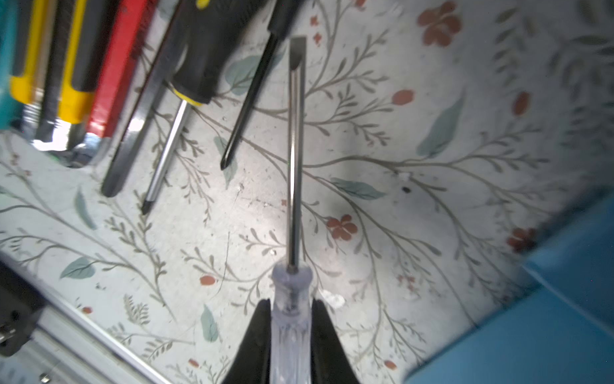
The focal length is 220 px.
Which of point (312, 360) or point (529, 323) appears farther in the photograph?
point (529, 323)

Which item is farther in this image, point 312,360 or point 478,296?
point 478,296

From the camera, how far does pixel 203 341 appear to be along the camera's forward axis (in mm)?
156

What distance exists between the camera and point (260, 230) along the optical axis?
0.423ft

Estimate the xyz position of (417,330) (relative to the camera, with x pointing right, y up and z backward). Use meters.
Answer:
(0.065, -0.076, -0.139)

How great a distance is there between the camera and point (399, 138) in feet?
0.36

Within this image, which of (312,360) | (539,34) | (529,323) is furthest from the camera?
(529,323)

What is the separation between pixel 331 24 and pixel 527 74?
85mm

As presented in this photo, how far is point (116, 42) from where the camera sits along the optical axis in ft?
0.32

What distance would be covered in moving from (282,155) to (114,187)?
0.328 ft

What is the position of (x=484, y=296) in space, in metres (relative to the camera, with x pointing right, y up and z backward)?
(0.096, -0.053, -0.130)

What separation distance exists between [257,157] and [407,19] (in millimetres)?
89

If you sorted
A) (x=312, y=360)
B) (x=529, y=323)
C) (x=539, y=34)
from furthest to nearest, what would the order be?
(x=529, y=323) > (x=539, y=34) > (x=312, y=360)

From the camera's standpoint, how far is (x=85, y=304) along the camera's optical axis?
15.7 cm

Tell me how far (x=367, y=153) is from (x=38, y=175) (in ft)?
0.67

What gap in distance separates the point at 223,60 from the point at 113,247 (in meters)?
0.14

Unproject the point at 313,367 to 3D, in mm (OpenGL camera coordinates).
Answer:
(2, -44, -62)

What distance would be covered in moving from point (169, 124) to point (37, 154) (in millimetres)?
95

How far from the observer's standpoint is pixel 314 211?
12.4 centimetres

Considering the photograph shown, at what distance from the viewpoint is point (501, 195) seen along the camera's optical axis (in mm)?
114

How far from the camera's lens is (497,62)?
99 millimetres

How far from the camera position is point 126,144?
115mm

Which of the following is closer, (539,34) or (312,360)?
(312,360)
